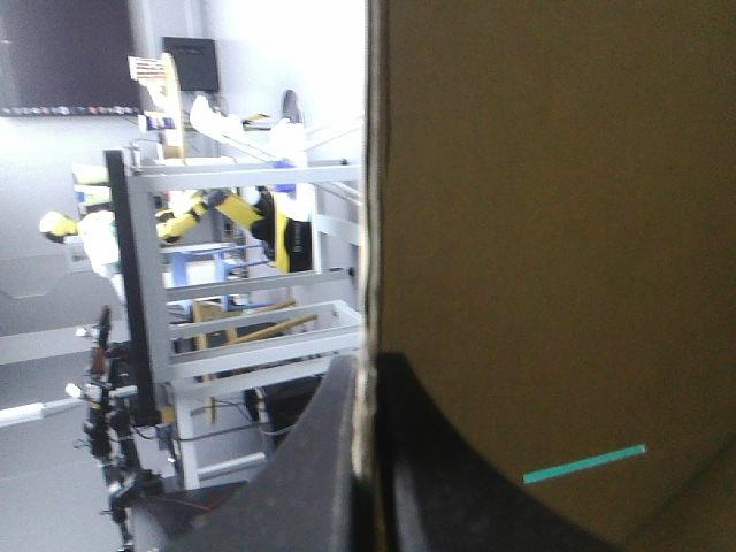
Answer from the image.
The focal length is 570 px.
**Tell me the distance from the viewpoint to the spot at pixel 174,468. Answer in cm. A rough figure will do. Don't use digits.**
Two hundred eight centimetres

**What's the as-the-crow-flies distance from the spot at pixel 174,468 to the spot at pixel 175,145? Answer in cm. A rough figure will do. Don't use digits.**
One hundred ninety-seven centimetres

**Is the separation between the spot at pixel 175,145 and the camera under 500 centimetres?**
Yes

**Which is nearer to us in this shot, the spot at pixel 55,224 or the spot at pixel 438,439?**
The spot at pixel 438,439

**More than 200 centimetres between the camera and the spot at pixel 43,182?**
Yes

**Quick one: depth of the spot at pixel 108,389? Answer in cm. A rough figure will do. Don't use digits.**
One hundred seventy-two centimetres

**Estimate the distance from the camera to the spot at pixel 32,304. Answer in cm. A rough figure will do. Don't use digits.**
Five hundred forty-one centimetres

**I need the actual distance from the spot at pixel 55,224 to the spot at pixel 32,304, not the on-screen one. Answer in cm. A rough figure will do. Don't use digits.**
Two hundred seventy-seven centimetres

